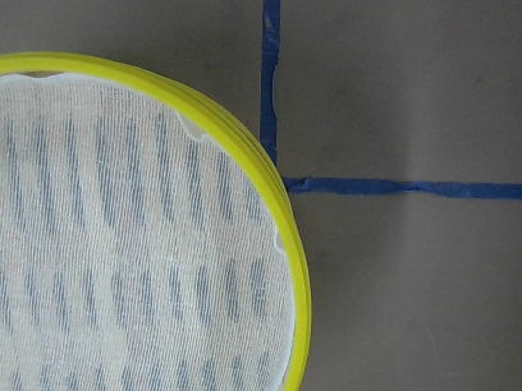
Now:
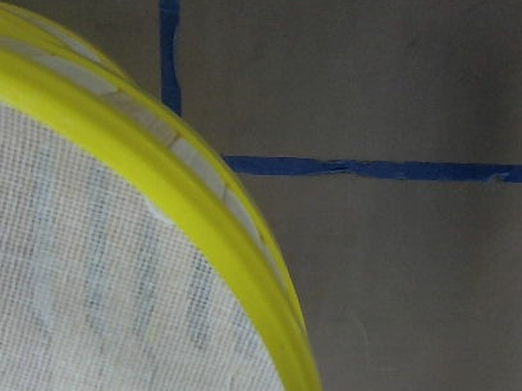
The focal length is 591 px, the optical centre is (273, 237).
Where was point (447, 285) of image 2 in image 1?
[508, 295]
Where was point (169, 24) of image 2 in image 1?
[269, 64]
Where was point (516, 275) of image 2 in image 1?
out of view
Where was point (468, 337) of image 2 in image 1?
out of view
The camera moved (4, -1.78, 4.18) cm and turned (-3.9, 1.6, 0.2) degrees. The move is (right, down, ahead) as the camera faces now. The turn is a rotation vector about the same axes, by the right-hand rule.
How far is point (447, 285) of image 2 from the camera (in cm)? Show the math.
Same point in image 1: (508, 295)
Lens distortion: small
With the camera's turn undone = (508, 295) rotated by (3.9, -1.6, -0.2) degrees = (488, 253)
Disparity in x = 488 - 447 = 41 px
Pixels from centre = 488 - 273 = 215 px
Depth = (focal length * move right - pixels from centre * move ahead) / disparity = (591 * 4 - 215 * 4.18) / 41 = (2364 - 898.7) / 41 = 1465.3 / 41 = 35.7 cm
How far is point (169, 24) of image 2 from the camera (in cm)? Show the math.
Same point in image 1: (269, 64)
Lens distortion: small
With the camera's turn undone = (269, 64) rotated by (3.9, -1.6, -0.2) degrees = (252, 19)
Disparity in x = 252 - 169 = 83 px
Pixels from centre = 252 - 273 = -21 px
Depth = (focal length * move right - pixels from centre * move ahead) / disparity = (591 * 4 - (-21) * 4.18) / 83 = (2364 - (-87.78)) / 83 = 2451.78 / 83 = 29.5 cm
